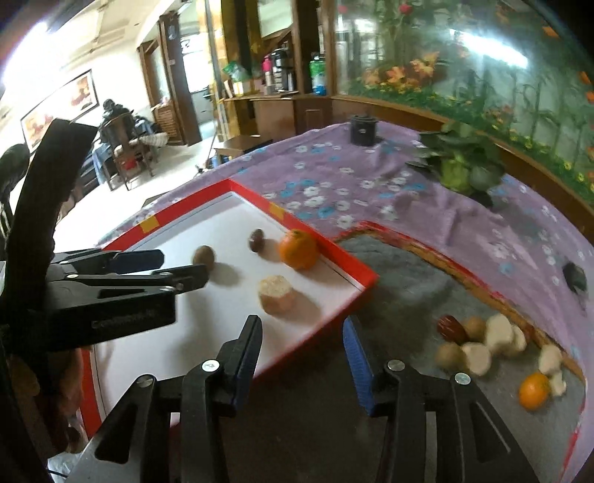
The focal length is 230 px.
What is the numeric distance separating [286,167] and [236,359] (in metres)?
0.355

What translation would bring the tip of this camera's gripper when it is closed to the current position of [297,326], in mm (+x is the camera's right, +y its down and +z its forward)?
(-3, 10, 39)

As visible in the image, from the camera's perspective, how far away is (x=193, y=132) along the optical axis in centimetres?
288.9

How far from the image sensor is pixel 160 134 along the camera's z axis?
7.349 ft

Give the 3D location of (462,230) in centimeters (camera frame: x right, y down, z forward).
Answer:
(21.0, -4.4, 23.8)

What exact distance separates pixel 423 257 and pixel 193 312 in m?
0.220

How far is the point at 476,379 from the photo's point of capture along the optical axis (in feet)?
0.408

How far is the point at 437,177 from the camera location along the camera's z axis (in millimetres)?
317

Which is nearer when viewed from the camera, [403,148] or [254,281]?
[254,281]

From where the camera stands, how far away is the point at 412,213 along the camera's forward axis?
0.871 feet

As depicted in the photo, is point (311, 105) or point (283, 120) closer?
point (311, 105)

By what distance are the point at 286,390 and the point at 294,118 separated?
1.523m

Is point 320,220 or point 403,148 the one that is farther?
point 403,148

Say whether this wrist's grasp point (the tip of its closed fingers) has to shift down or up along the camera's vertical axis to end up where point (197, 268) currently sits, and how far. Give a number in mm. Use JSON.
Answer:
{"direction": "up", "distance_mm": 33}

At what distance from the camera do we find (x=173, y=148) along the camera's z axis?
305.6 centimetres

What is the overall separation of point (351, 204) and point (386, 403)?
0.253 metres

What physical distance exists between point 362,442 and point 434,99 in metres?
1.377

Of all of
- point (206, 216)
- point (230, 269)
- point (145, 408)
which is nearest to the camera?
point (145, 408)

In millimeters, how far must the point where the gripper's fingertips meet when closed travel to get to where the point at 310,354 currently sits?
38

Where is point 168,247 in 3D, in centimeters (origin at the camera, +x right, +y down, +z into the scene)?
(-15.9, -2.1, 24.7)

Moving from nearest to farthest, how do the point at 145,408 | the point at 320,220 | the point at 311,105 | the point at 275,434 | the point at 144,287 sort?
the point at 145,408, the point at 144,287, the point at 275,434, the point at 320,220, the point at 311,105

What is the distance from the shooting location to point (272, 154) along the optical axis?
40.8 cm

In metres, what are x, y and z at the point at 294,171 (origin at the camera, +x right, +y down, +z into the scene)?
(-0.007, -0.154, 0.358)

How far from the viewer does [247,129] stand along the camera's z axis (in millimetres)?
1839

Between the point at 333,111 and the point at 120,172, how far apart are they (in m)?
2.747

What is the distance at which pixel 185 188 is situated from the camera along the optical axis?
13.47 inches

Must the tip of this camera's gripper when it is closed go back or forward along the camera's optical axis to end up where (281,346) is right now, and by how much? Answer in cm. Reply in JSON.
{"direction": "forward", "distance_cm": 2.9}
